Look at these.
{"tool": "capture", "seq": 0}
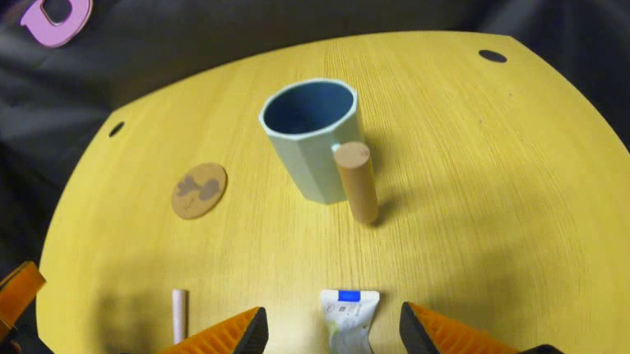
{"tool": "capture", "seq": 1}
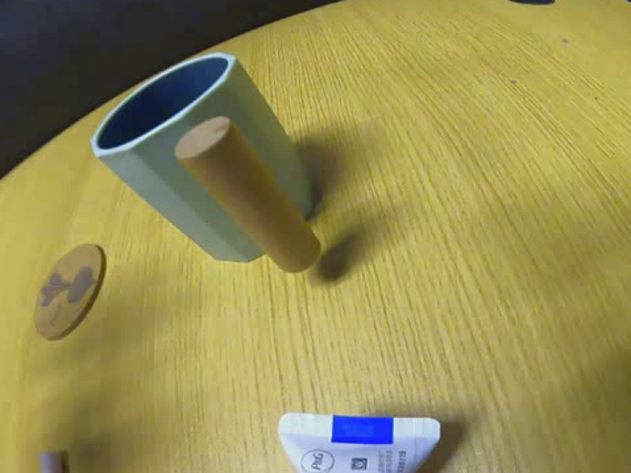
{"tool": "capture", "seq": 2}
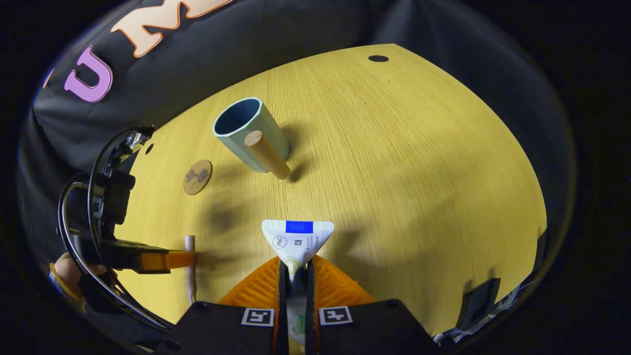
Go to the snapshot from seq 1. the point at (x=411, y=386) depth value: 137 mm
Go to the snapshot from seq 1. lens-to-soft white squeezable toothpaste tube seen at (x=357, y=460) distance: 95 mm
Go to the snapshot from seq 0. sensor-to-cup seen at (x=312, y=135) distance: 162 mm
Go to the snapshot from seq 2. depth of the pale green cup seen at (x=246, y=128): 163 mm
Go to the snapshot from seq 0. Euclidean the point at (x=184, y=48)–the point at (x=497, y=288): 706 mm
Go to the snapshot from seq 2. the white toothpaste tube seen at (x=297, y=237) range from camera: 115 mm
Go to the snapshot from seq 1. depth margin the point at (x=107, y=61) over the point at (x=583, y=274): 350 mm
